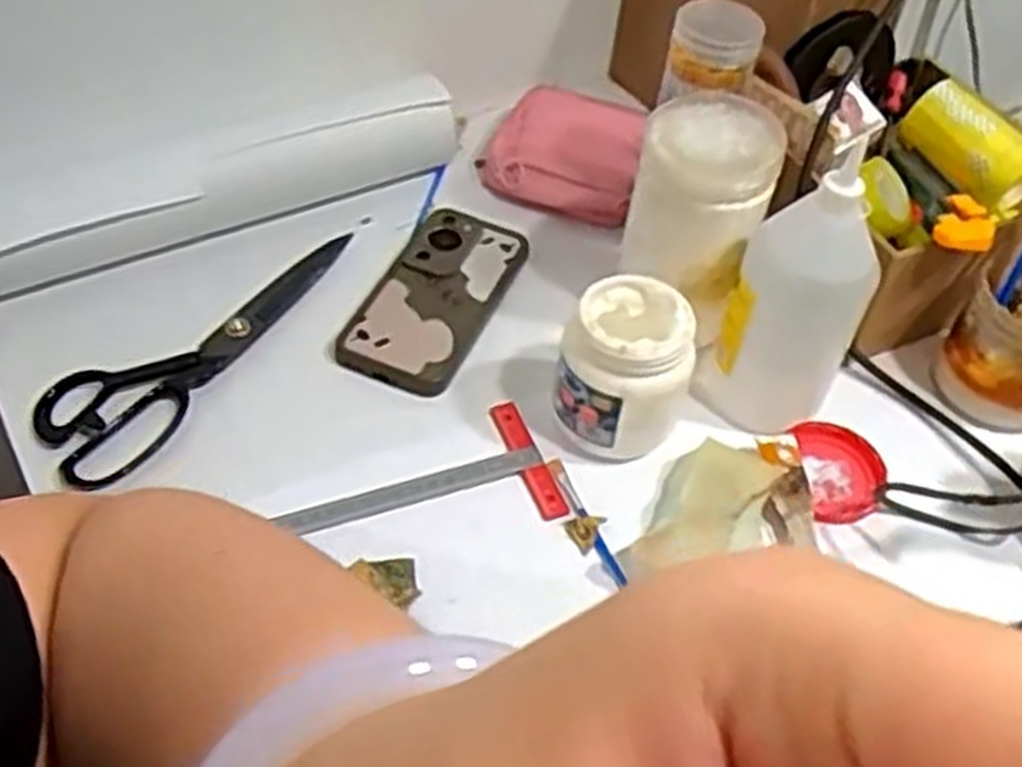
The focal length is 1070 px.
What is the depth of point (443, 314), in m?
0.728
